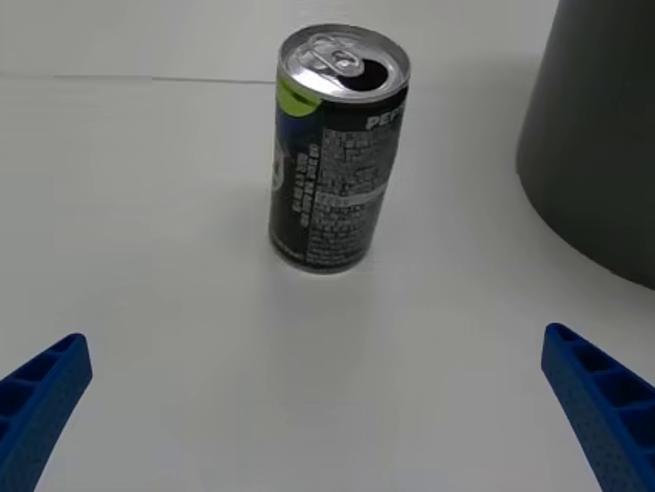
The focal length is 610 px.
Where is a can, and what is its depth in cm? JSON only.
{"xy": [339, 148], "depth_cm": 23.3}
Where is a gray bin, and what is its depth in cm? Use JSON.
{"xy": [626, 34], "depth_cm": 24.7}
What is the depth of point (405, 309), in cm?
28.0
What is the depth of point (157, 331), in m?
0.26
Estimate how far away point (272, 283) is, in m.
0.28
